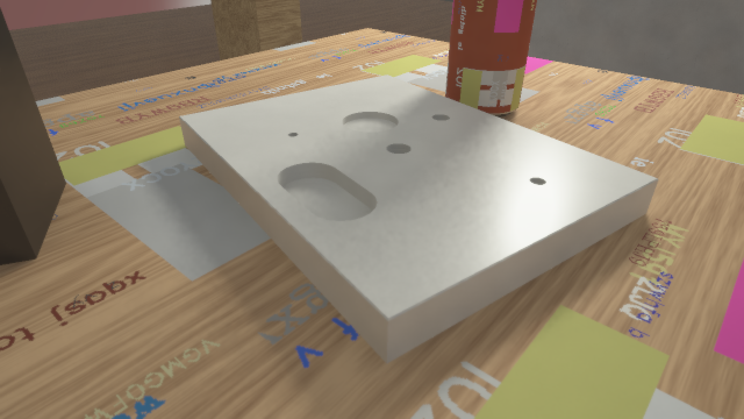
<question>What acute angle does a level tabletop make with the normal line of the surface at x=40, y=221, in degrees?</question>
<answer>0 degrees</answer>
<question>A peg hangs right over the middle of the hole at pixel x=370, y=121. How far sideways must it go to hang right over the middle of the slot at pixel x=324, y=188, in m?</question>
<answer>0.08 meters</answer>
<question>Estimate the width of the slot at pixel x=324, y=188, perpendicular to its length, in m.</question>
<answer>0.03 meters</answer>
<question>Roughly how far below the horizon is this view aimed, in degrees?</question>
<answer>31 degrees</answer>
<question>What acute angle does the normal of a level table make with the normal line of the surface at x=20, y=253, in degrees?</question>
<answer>90 degrees</answer>
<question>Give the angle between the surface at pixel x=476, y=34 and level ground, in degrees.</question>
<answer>90 degrees</answer>
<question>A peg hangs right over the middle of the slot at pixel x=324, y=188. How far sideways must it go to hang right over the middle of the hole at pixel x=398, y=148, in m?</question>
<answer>0.05 meters</answer>
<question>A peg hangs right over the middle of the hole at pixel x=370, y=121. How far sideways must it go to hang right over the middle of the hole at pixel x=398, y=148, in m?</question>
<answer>0.04 meters</answer>
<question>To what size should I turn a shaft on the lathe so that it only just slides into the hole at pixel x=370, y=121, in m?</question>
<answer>0.03 meters</answer>
